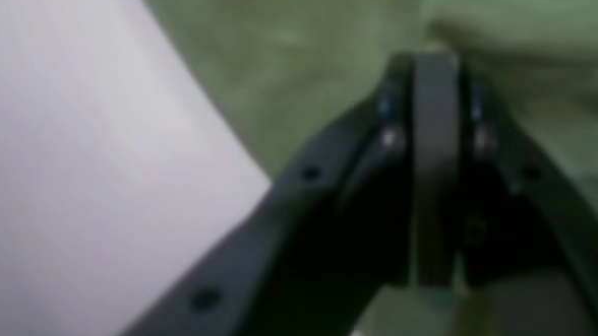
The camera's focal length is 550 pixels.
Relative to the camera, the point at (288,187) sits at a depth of 0.087 m.
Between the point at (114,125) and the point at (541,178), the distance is 0.162 m.
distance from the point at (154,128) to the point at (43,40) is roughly 0.051 m
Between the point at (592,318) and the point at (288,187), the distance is 0.046 m.
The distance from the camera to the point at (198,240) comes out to 0.206 m.
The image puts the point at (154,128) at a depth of 0.202 m.
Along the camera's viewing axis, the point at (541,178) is 0.079 m out.
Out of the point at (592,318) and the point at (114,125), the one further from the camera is the point at (114,125).
